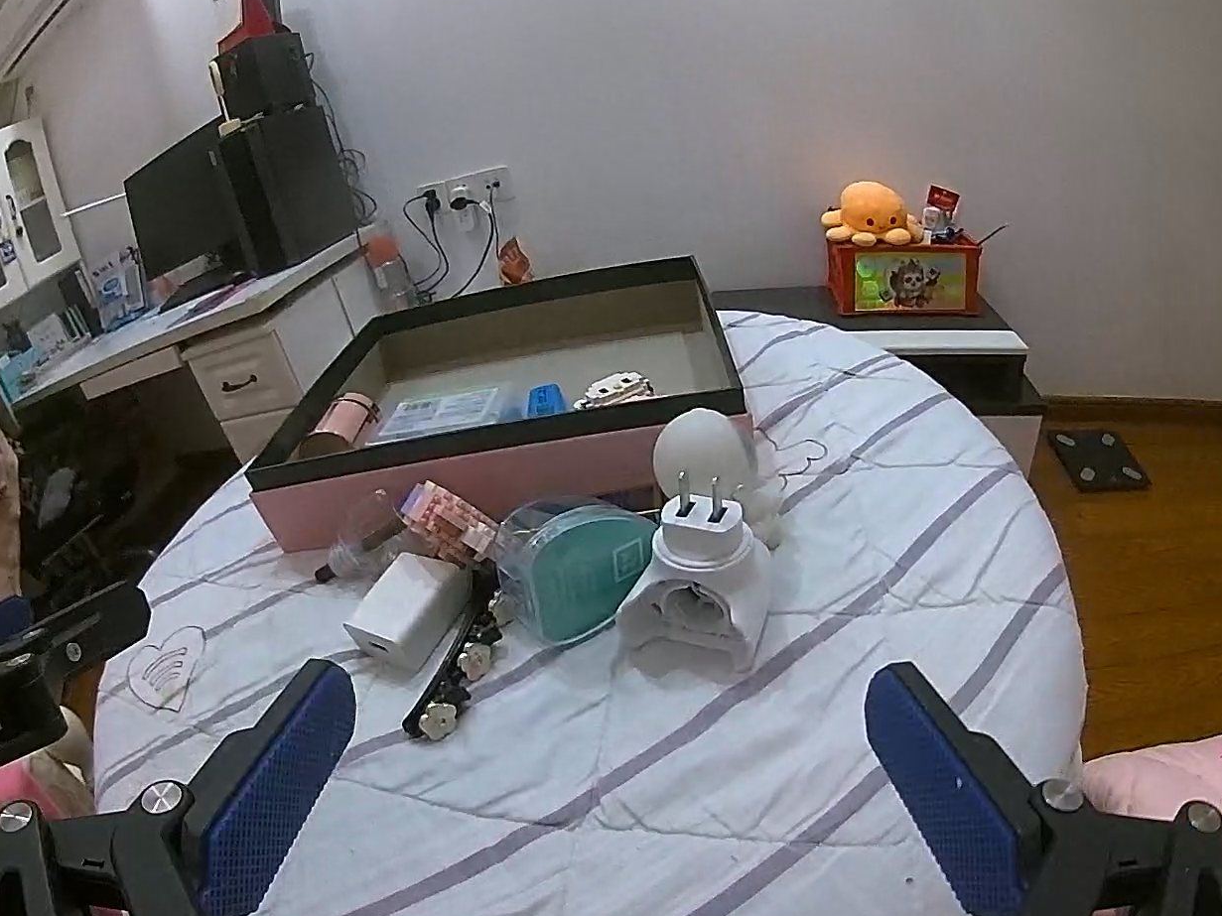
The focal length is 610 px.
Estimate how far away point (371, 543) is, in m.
0.31
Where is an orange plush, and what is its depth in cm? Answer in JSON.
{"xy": [875, 210], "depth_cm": 104.8}
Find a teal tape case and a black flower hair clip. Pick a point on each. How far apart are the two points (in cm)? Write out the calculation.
Teal tape case: at (584, 572), depth: about 24.4 cm
Black flower hair clip: at (461, 673), depth: about 23.9 cm
Gap across the image: about 6.6 cm
Depth gap = 24.4 - 23.9 = 0.5 cm
Total distance = sqrt(gap across the image^2 + depth gap^2) = sqrt(6.6^2 + 0.5^2) = 6.6 cm
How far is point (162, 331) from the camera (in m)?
1.14
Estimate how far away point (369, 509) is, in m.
0.32
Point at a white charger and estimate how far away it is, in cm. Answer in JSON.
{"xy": [408, 609], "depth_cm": 25.5}
